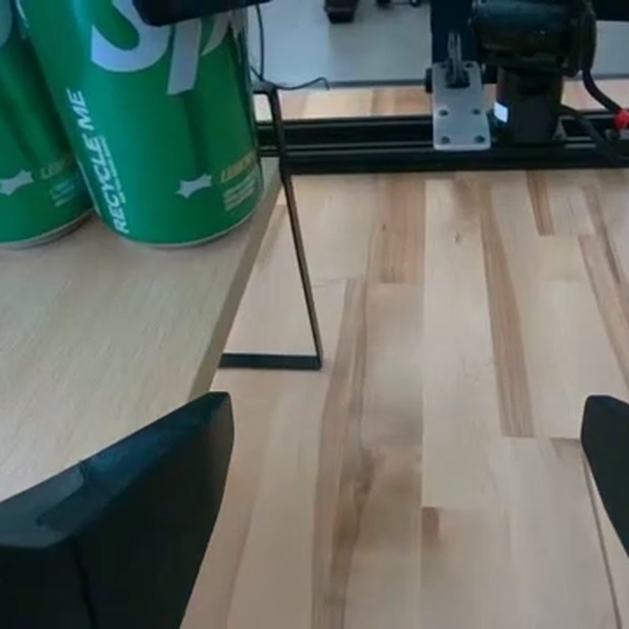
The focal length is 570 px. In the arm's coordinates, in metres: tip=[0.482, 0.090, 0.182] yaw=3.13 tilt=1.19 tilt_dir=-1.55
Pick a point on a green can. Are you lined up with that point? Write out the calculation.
Green can: at (149, 81)
Spot straight below the gripper: below the image
Error right in the image: about -0.068 m
Error up in the image: about 0.102 m
Image right, in the arm's axes = (cos(yaw), sin(yaw)) = (cos(3.13), sin(3.13)) = (-1.000, 0.012)
Image up, in the arm's axes = (-sin(yaw), cos(yaw)) = (-0.012, -1.000)
Move = error right * image right + error up * image up = -0.068 * (-1.000, 0.012) + 0.102 * (-0.012, -1.000) = (0.067, -0.103) m
Goal = tip + move = (0.482, 0.090) + (0.067, -0.103) = (0.549, -0.013) m
Length of the move = sqrt(0.067^2 + (-0.103)^2) = 0.123 m
Lined up (within 0.02 m)? 0.123 >= 0.02, so no
